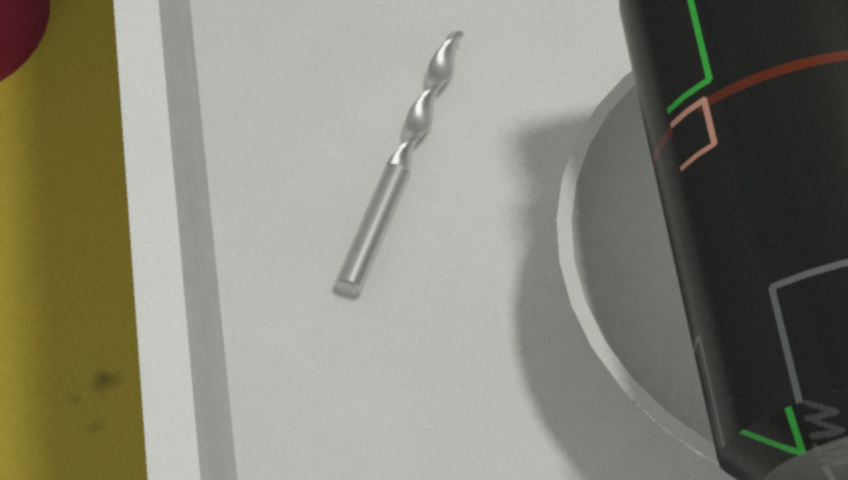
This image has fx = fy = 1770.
Quick one: the point at (157,413) or the point at (234,106), which is farther out from the camera?
Answer: The point at (234,106)
What is the true 3D distance from the point at (234,303) to the point at (234,106) in millimeters? Roughly is fine. Spell it out.
Answer: Fifty-three millimetres
Ranking the point at (575,440) and the point at (819,140) by distance from the camera, which comes out farther?
Answer: The point at (575,440)
Please compute the straight-line distance between the point at (819,140) and the point at (157,413). I need it in millimeters. Roughly is fine. Spell it out.
Answer: One hundred twenty-two millimetres
Please compare the point at (670,24) and the point at (353,113) and say which is nearer to the camera.
Answer: The point at (670,24)
